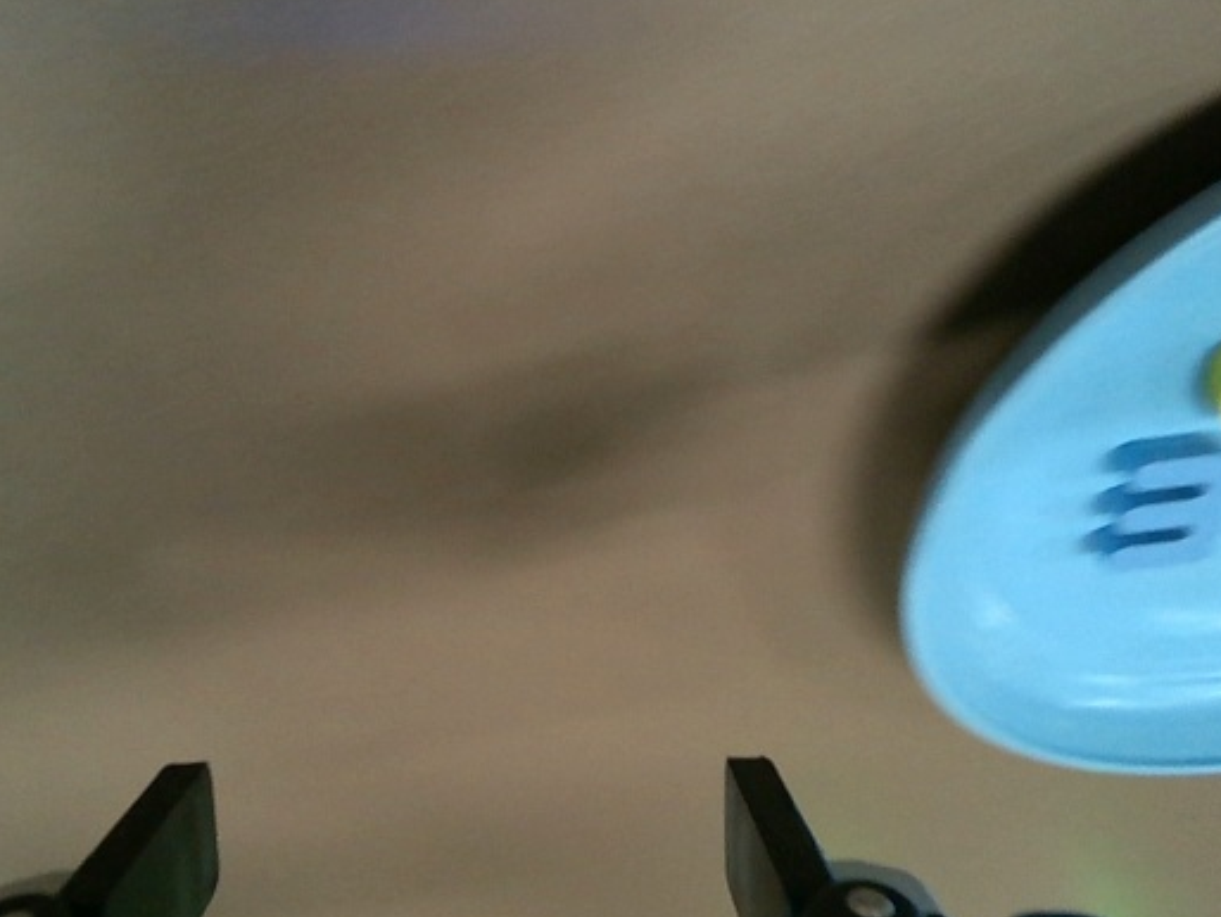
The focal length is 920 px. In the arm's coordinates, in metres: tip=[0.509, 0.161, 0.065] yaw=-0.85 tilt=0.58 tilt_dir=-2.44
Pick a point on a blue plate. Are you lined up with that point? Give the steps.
Blue plate: pixel (1098, 559)
Spot straight below the gripper: (485, 511)
Offset right in the picture ≈ 0.147 m
Offset up in the picture ≈ -0.013 m
Picture right, in the arm's axes = (cos(yaw), sin(yaw)) = (cos(-0.85), sin(-0.85)) = (0.660, -0.751)
Picture up, in the arm's axes = (-sin(yaw), cos(yaw)) = (0.751, 0.660)
Move = offset right · picture right + offset up · picture up = 0.147 · (0.660, -0.751) + (-0.013) · (0.751, 0.660) = (0.087, -0.119) m
Goal = tip + move = (0.509, 0.161) + (0.087, -0.119) = (0.596, 0.042) m
Length of the move = √(0.087² + (-0.119)²) = 0.147 m
Lined up (within 0.02 m)? 0.147 ≥ 0.02, so no
